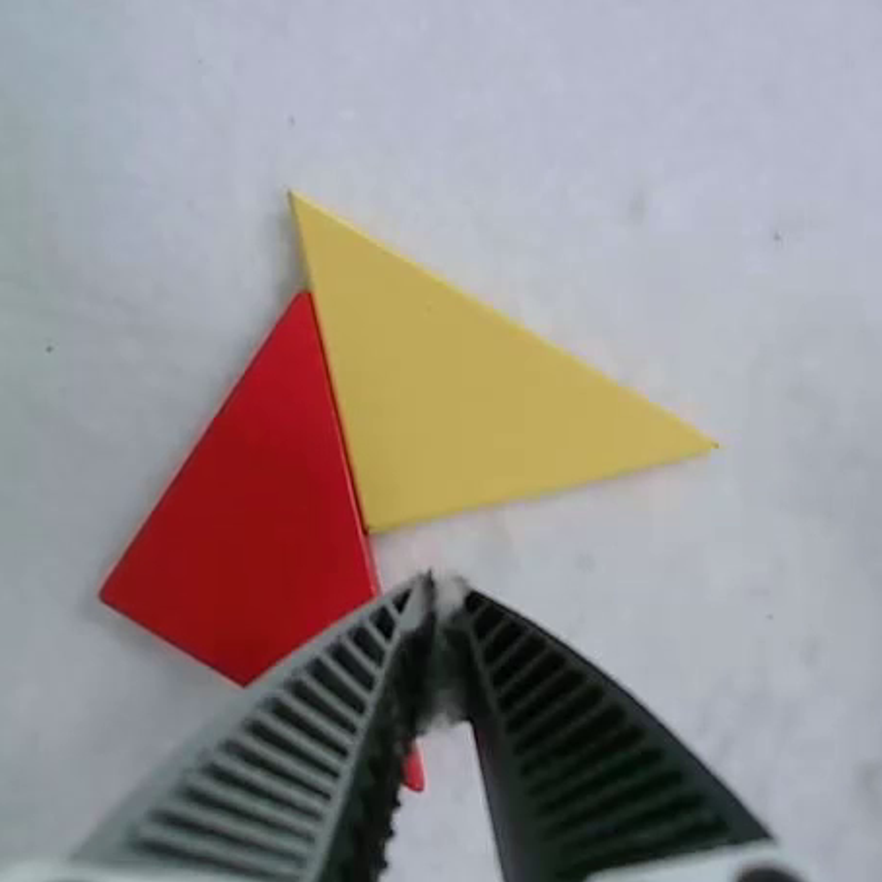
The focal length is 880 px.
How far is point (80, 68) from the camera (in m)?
0.168
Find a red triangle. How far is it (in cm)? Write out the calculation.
Position in the image: (253, 517)
Edges: (198, 442), (370, 556)
Apparent size = sqrt((370 - 198)**2 + (556 - 442)**2) = 206 px
Physical size ~ 3.6 cm
Distance = focal length * physical size / apparent size = 880 * 3.6 / 206 = 15.4 cm
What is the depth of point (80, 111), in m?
0.167
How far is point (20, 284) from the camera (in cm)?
16.5
